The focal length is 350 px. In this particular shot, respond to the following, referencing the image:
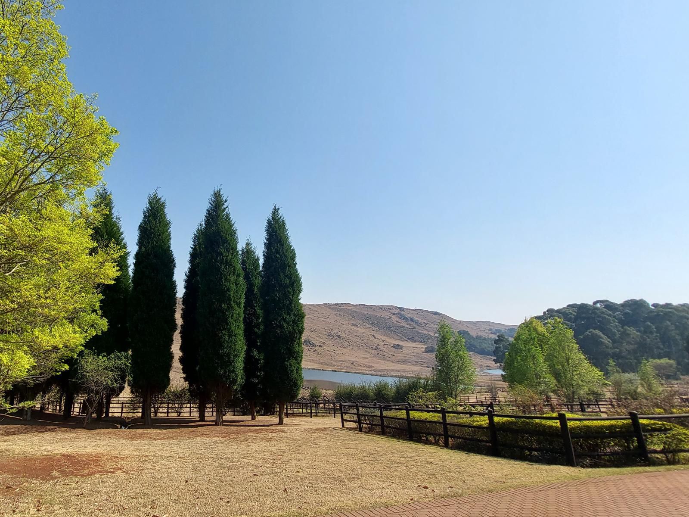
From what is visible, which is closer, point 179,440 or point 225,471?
point 225,471

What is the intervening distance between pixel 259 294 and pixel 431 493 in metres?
20.8

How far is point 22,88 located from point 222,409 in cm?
1837

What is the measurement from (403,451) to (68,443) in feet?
38.1

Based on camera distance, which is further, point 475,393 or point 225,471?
point 475,393

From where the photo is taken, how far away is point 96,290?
42.3 ft

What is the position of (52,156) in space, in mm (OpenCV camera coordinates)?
(-6684, -2340, 7992)

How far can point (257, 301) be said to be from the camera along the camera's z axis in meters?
26.0

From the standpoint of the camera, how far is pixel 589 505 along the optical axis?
570cm

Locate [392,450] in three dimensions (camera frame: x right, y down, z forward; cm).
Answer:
(148, 586, 1065)

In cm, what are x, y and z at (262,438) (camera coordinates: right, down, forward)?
(-329, 726, 1407)

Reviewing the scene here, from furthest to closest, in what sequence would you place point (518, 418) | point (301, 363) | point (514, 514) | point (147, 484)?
point (301, 363) → point (518, 418) → point (147, 484) → point (514, 514)

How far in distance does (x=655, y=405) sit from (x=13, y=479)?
18.3m

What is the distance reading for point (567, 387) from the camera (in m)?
29.7

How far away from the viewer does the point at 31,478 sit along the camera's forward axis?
291 inches

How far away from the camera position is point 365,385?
38781mm

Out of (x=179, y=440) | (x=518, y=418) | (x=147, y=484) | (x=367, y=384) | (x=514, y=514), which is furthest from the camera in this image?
(x=367, y=384)

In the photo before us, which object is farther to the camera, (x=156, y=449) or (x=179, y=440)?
(x=179, y=440)

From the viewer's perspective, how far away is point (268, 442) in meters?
13.1

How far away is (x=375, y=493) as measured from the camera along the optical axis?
6.53 metres

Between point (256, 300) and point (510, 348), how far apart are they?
97.2 feet

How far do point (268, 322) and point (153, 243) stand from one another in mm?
8530

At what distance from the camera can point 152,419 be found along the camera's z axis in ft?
73.2
